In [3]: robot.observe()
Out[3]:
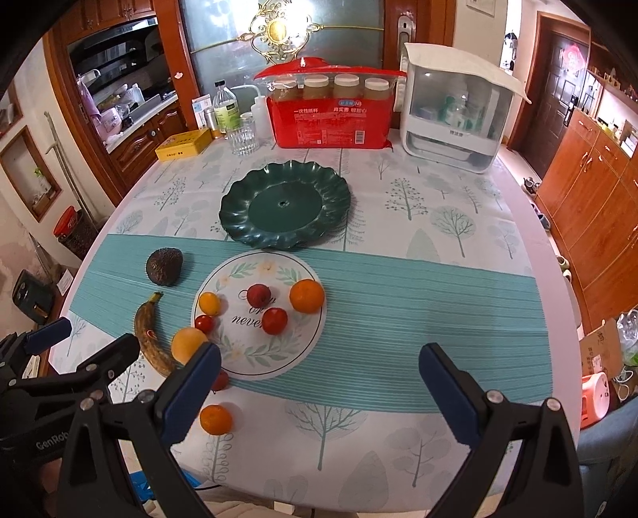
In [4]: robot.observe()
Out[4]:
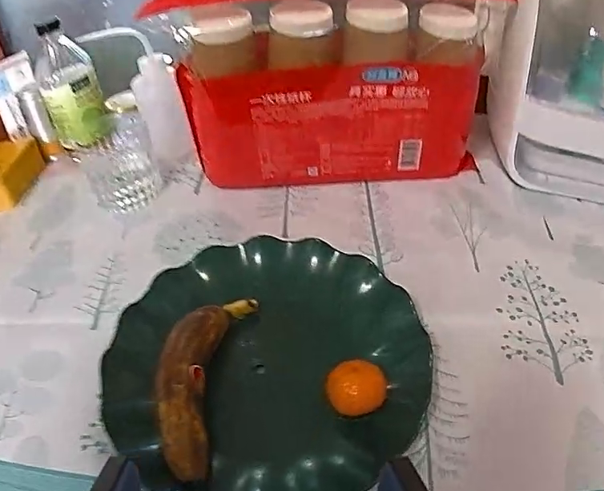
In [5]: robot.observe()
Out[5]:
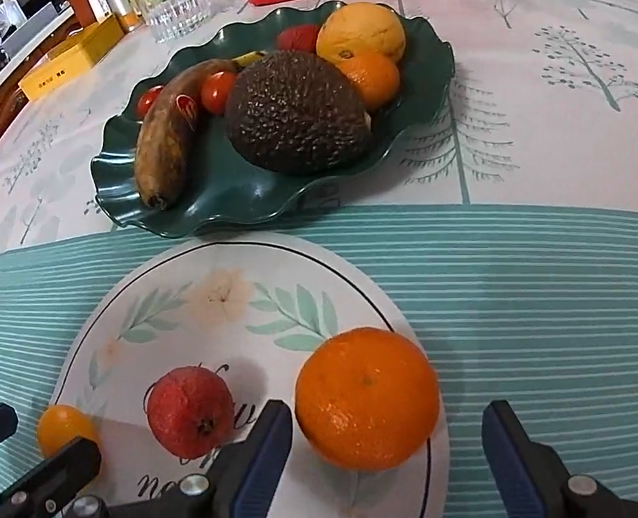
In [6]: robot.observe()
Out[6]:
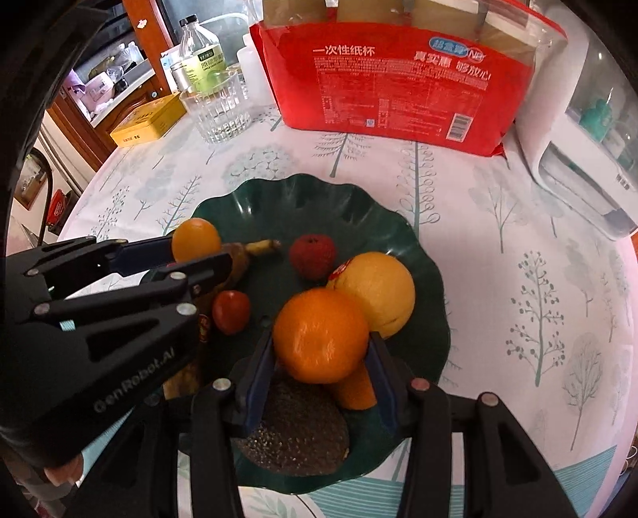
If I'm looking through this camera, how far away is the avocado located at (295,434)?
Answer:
9.6 centimetres
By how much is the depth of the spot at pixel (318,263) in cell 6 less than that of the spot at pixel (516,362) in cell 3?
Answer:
9.9 centimetres
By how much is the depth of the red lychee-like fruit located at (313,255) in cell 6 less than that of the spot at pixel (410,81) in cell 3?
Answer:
21.8 centimetres
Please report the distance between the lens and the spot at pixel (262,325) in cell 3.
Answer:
30.7 centimetres
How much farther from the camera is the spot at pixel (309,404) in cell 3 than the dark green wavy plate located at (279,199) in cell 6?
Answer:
6.5 centimetres
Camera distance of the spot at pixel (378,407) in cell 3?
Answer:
25.8 centimetres
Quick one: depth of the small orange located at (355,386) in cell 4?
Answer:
30.7 centimetres
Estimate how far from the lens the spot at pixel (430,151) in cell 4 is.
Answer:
49.3 centimetres
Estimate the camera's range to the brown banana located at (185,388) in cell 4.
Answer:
30.9 centimetres
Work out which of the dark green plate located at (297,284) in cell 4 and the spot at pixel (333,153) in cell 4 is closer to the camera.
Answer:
the dark green plate located at (297,284) in cell 4
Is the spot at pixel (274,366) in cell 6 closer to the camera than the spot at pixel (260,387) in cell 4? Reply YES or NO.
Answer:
YES
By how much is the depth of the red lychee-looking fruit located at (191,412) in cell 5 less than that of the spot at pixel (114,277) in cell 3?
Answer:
25.8 centimetres
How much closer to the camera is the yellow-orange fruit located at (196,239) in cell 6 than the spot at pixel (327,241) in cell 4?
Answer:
29.1 centimetres
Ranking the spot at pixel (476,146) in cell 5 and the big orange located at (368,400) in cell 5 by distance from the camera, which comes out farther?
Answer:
the spot at pixel (476,146) in cell 5
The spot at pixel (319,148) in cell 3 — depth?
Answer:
56.2 centimetres
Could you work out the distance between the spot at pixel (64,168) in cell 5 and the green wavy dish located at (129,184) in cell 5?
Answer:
15.2 centimetres
